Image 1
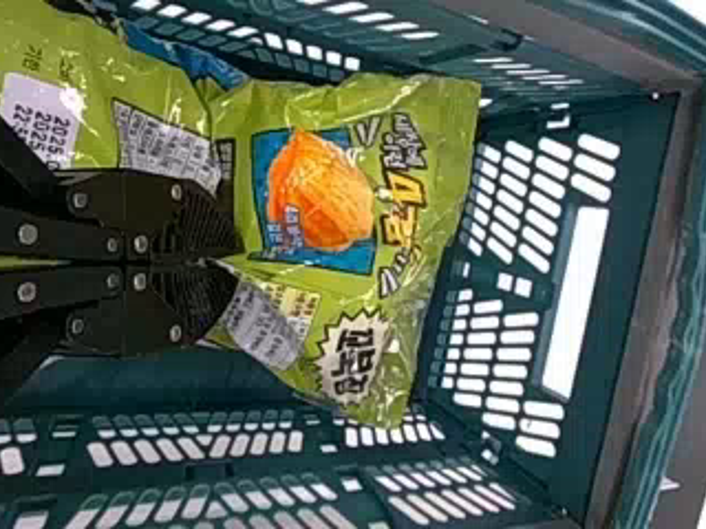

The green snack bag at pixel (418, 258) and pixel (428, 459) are 112 millimetres apart.
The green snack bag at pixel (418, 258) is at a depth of 237 millimetres.
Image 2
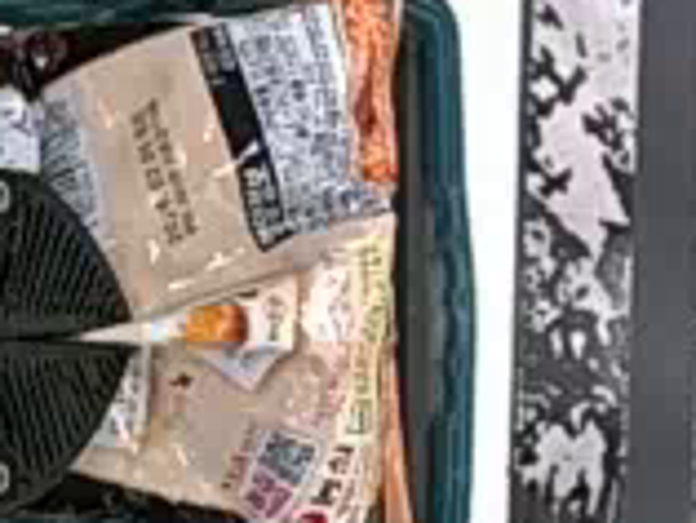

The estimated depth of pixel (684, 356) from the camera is 2305 millimetres.
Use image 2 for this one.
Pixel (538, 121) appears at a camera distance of 1934 millimetres.
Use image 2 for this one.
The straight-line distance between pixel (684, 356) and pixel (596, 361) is 406 millimetres.
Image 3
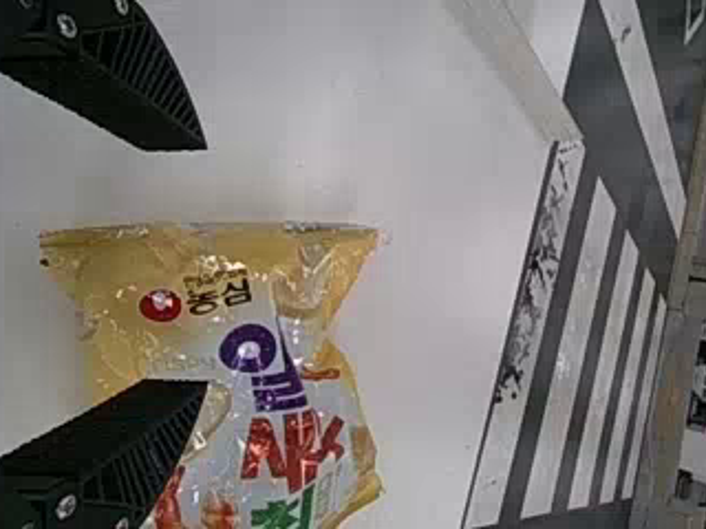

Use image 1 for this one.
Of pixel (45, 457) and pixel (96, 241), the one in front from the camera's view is pixel (96, 241).
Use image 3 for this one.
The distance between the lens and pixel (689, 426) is 7198 millimetres.
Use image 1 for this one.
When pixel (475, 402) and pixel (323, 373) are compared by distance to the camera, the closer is pixel (323, 373).
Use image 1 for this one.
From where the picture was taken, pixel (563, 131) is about 247 millimetres away.
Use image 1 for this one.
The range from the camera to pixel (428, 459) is 259 millimetres.
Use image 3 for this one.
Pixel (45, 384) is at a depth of 259 millimetres.
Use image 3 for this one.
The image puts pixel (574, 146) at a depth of 2794 millimetres.
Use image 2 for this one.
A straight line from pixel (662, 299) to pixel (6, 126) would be 2154 millimetres long.
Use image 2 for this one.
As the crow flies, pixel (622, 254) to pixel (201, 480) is 1960 millimetres.
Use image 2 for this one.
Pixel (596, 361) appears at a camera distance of 2028 millimetres.
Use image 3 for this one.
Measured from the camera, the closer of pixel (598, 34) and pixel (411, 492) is pixel (411, 492).
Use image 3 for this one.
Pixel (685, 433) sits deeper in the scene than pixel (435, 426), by 6415 millimetres.
